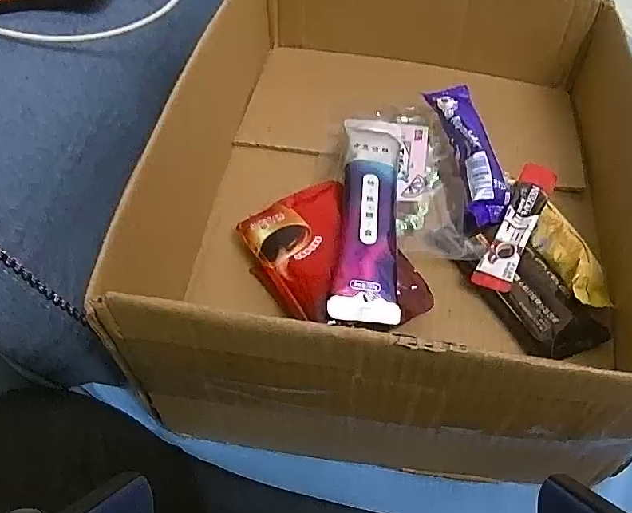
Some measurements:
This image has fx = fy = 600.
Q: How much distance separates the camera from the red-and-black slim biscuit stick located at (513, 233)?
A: Looks like 13.8 inches.
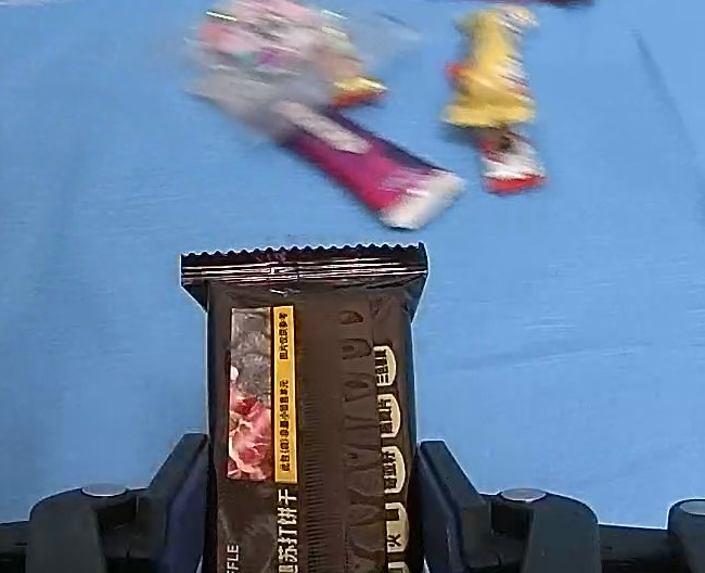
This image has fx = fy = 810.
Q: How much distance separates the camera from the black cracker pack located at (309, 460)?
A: Looks like 5.4 inches.
